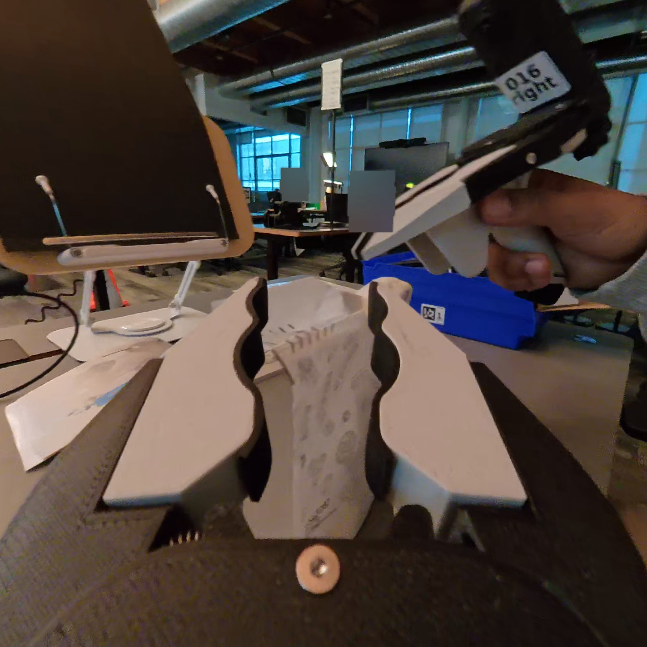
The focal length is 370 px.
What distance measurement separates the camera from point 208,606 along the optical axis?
0.154ft

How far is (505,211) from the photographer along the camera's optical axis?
0.687 ft

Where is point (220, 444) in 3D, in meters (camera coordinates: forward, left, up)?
(0.072, 0.020, -0.024)

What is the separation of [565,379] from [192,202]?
21.87 inches

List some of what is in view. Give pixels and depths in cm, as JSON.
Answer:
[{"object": "stand", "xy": [145, 252], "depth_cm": 46.7}, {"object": "paper bag", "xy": [327, 403], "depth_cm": 18.3}, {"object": "booklet", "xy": [68, 407], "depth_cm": 34.0}]

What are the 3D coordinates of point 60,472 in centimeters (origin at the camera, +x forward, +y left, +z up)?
(6.7, 4.8, -2.7)

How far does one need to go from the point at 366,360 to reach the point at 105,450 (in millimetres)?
150

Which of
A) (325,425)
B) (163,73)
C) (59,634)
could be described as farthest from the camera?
(163,73)

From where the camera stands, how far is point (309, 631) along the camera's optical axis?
45 mm

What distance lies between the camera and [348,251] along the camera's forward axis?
3.250 metres

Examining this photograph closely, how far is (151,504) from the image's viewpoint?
0.205ft

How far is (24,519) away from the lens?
0.060 meters

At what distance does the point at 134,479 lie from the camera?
6.6 centimetres

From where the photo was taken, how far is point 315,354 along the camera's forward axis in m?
0.170

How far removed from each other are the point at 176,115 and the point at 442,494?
64.9cm

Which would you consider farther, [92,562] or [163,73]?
[163,73]
